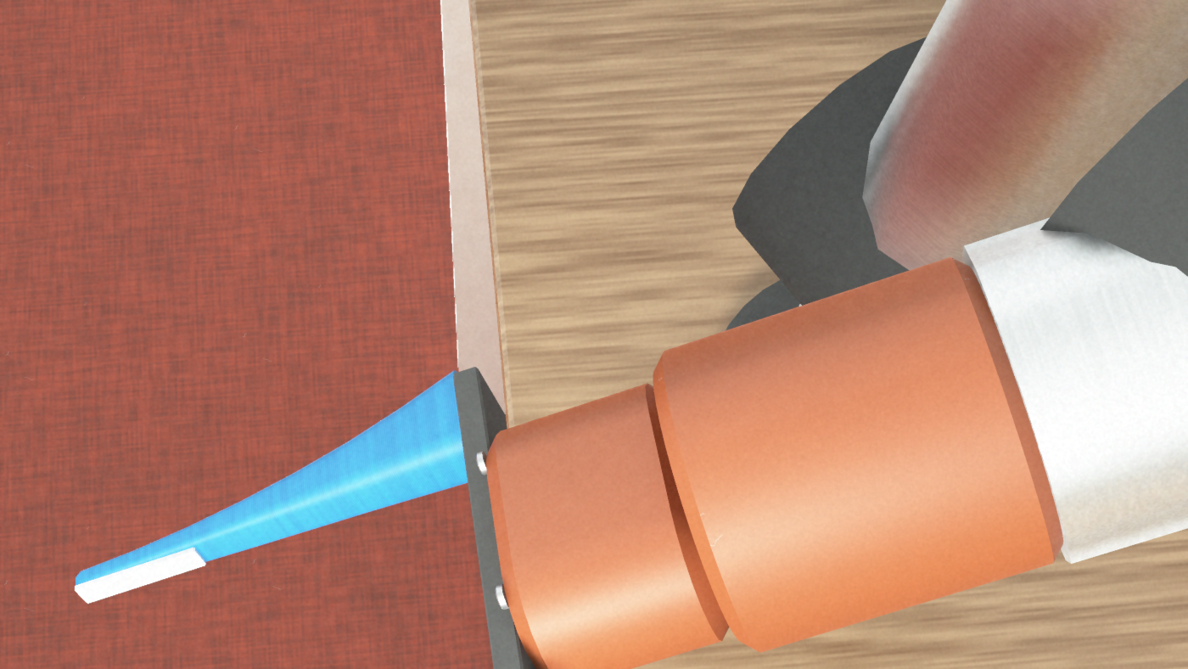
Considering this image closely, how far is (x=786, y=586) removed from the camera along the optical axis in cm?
38.5

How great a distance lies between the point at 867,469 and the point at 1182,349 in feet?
0.20

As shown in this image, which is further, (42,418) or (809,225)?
(42,418)

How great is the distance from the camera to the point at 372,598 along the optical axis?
150.4cm

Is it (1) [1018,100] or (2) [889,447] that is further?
(1) [1018,100]

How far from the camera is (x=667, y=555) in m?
0.39

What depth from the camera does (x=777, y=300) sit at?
0.77 m

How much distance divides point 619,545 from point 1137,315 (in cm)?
10.8

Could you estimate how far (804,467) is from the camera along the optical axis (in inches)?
14.91

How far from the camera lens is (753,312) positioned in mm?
766

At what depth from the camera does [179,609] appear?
1.49 m

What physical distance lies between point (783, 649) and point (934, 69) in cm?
29.5

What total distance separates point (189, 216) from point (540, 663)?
1264 millimetres

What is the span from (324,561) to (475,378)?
109.8 centimetres

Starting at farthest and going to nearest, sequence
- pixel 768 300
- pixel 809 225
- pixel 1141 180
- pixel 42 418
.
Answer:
pixel 42 418 → pixel 768 300 → pixel 809 225 → pixel 1141 180

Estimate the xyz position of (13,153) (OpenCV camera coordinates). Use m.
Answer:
(-0.471, -0.147, 1.625)

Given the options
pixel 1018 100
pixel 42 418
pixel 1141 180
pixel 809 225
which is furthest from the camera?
pixel 42 418

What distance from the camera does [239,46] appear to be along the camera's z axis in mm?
1671

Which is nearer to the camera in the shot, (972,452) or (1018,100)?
(972,452)

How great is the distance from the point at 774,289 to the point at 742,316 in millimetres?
17

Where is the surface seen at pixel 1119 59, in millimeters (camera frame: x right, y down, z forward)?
(125, -65, 475)

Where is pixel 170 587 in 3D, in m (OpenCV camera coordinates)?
(-0.317, 0.189, 1.500)

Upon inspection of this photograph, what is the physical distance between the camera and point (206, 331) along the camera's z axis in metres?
1.58
